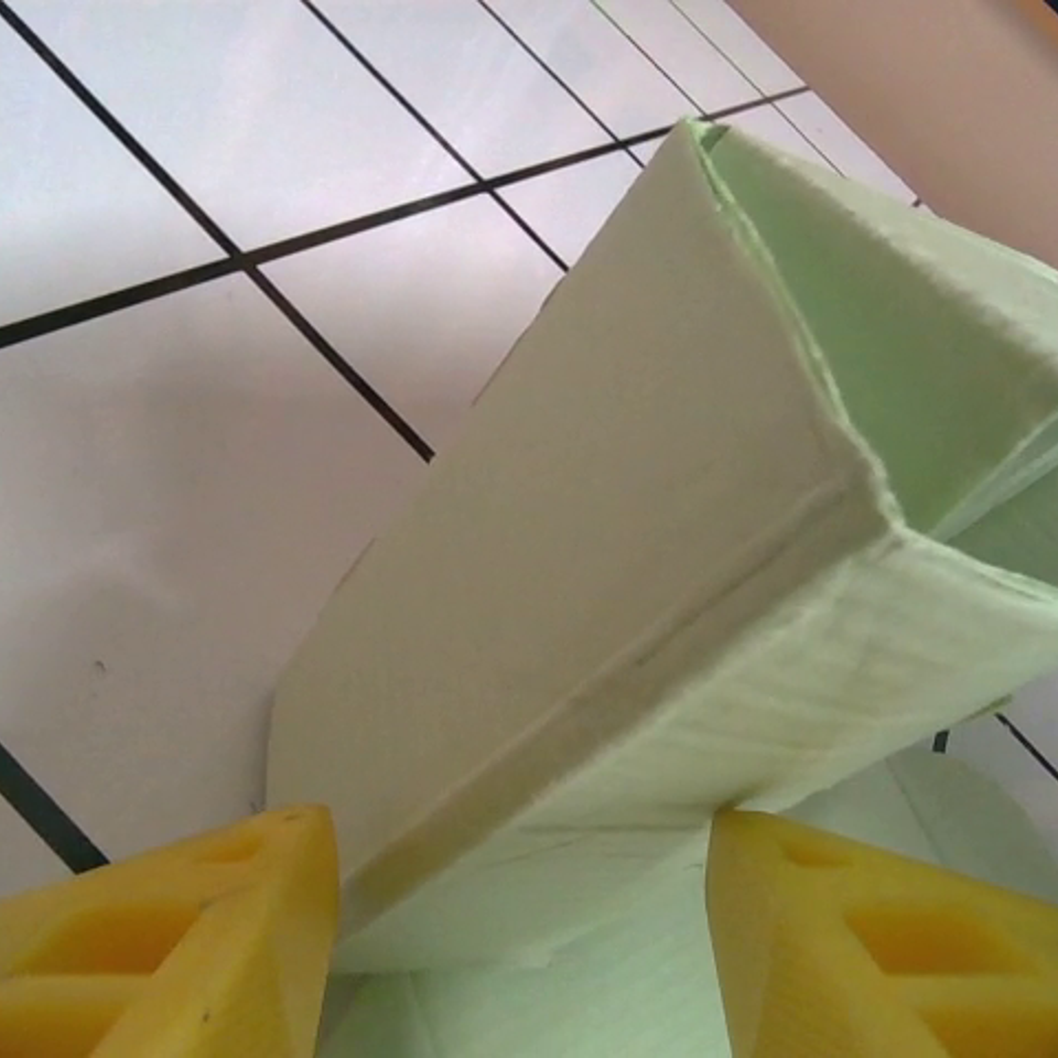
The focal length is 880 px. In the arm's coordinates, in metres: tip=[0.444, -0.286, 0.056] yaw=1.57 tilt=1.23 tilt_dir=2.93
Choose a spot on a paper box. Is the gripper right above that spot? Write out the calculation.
Paper box: pixel (691, 508)
Spot straight below the gripper: (522, 851)
Error right in the image ≈ -0.012 m (measured in the arm's xy plane; from this camera angle, the point appears right of the landing spot)
Error up in the image ≈ 0.010 m
Image right, in the arm's axes = (cos(yaw), sin(yaw)) = (cos(1.57), sin(1.57)) = (0.001, 1.000)
Image up, in the arm's axes = (-sin(yaw), cos(yaw)) = (-1.000, 0.001)
Move = error right · image right + error up · image up = -0.012 · (0.001, 1.000) + 0.010 · (-1.000, 0.001) = (-0.010, -0.012) m
Goal = tip + move = (0.444, -0.286) + (-0.010, -0.012) = (0.434, -0.298) m
Length of the move = √((-0.010)² + (-0.012)²) = 0.016 m
Lined up (within 0.02 m)? 0.016 < 0.02, so yes
